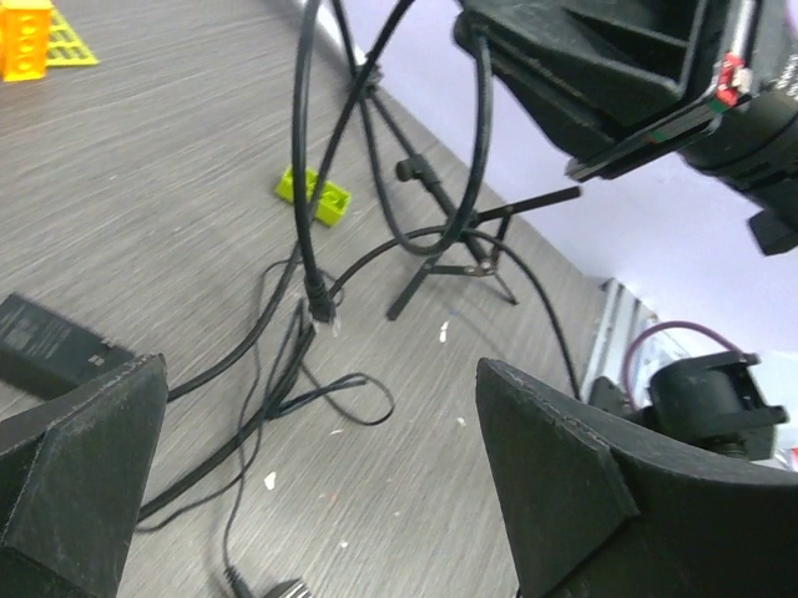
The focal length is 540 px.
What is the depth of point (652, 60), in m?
0.192
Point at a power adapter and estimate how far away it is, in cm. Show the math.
Location: (40, 351)
Opposite edges: (31, 392), (67, 321)
Apparent size = √((67 − 31)² + (392 − 321)²) = 80 px
True size ≈ 4.5 cm
Depth = focal length × true size ÷ apparent size = 540 × 4.5 ÷ 80 = 30.4 cm
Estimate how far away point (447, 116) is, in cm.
71.1
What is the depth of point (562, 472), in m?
0.094
